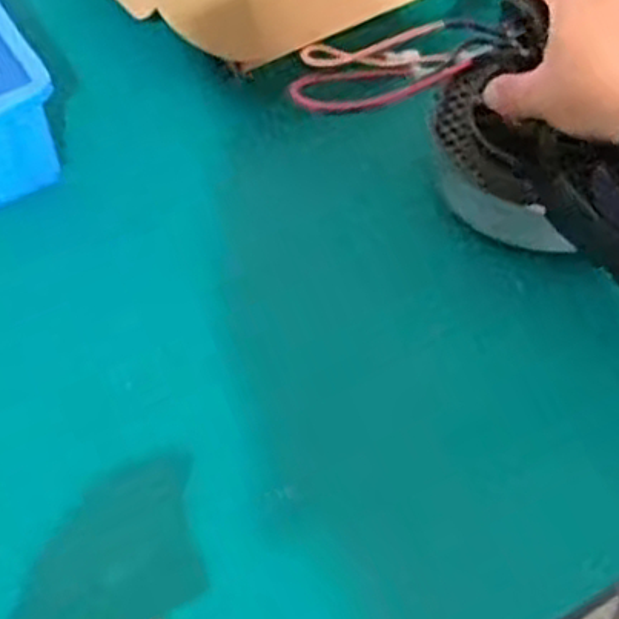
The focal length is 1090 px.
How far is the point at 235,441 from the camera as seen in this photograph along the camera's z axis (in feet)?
1.767

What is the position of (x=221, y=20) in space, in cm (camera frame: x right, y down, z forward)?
(-5.0, -16.5, 60.8)

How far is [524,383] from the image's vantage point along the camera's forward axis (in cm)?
52.2

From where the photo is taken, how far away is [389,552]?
0.497 metres

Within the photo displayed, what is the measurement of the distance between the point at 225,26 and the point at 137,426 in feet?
0.752

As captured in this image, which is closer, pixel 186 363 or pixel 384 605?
pixel 384 605

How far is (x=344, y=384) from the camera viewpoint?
1.791ft

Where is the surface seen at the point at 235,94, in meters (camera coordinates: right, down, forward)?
(-0.044, -0.128, 0.641)

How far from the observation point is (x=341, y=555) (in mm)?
498

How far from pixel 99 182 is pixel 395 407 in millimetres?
221

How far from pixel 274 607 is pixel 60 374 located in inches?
6.67

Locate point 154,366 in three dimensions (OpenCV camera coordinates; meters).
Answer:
(-0.079, 0.028, 0.567)

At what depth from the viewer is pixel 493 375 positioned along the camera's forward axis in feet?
1.734

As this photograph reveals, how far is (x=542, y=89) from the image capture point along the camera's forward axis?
0.484 metres

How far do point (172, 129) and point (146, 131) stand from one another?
0.016 m

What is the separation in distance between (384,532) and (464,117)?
0.689 feet

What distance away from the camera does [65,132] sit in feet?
2.119

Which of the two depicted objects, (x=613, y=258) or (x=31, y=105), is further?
(x=31, y=105)

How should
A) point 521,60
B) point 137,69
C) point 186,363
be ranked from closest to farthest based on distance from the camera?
1. point 521,60
2. point 186,363
3. point 137,69

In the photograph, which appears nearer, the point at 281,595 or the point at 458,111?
the point at 281,595

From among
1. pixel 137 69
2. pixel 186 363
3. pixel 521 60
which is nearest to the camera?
pixel 521 60

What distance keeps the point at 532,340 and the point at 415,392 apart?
0.062 metres

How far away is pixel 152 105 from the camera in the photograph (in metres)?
0.647
